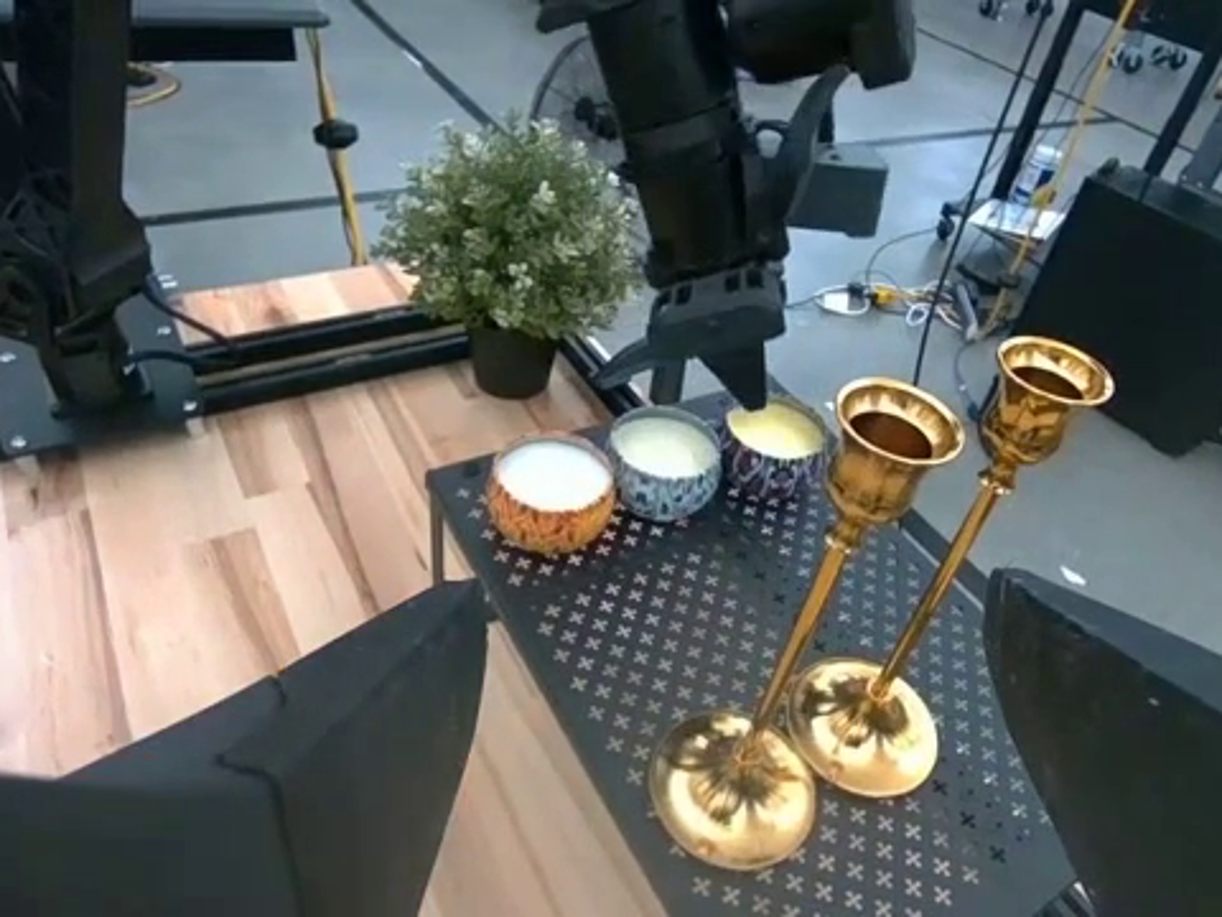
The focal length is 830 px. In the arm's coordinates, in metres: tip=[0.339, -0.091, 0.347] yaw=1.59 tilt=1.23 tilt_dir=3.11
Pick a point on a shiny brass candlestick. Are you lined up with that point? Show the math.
Shiny brass candlestick: pixel (861, 724)
Where the gripper would land if it went straight down: below the picture
Error right in the picture ≈ 0.102 m
Error up in the picture ≈ 0.123 m
Picture right, in the arm's axes = (cos(yaw), sin(yaw)) = (cos(1.59), sin(1.59)) = (-0.019, 1.000)
Picture up, in the arm's axes = (-sin(yaw), cos(yaw)) = (-1.000, -0.019)
Move = error right × picture right + error up × picture up = 0.102 × (-0.019, 1.000) + 0.123 × (-1.000, -0.019) = (-0.125, 0.100) m
Goal = tip + move = (0.339, -0.091) + (-0.125, 0.100) = (0.214, 0.009) m
Distance to move = √((-0.125)² + 0.100²) = 0.160 m
Lined up (within 0.02 m)? 0.160 ≥ 0.02, so no
